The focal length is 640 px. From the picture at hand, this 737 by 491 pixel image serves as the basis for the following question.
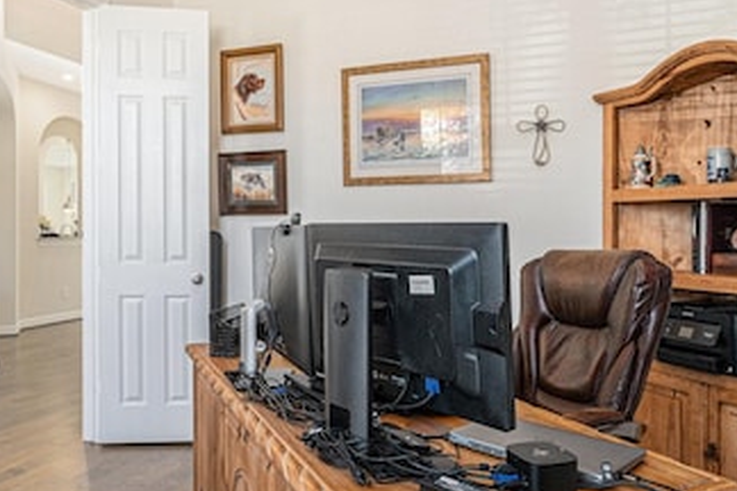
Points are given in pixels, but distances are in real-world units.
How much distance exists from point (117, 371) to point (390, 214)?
69.7 inches

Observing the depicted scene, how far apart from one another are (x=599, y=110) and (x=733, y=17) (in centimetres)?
69

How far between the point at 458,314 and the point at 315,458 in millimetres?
368

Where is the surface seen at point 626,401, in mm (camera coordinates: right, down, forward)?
(820, 503, 2168)

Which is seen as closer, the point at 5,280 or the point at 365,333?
the point at 365,333

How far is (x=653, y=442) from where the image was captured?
289 centimetres

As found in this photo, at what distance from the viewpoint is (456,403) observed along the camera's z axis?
4.07 ft

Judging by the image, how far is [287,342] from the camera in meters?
1.74

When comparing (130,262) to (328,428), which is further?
(130,262)

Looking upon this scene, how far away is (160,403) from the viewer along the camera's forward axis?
353cm

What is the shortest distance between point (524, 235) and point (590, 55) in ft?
3.13

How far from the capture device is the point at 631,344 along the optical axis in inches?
87.3

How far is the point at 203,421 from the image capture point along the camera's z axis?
83.9 inches

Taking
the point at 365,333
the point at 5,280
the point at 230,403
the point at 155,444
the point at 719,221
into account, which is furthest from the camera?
the point at 5,280

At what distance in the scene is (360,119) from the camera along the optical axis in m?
3.67

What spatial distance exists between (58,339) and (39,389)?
224 centimetres

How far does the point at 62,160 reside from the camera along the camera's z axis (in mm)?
8501

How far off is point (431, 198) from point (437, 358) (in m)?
2.40

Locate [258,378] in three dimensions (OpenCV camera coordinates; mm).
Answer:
(-295, 348, 1660)

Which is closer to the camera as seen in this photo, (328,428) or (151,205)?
(328,428)

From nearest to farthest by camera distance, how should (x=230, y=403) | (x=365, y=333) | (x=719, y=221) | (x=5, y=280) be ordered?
(x=365, y=333), (x=230, y=403), (x=719, y=221), (x=5, y=280)

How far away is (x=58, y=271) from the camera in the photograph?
7898 mm

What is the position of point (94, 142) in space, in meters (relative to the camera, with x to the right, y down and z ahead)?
(-1.55, -0.58, 3.47)
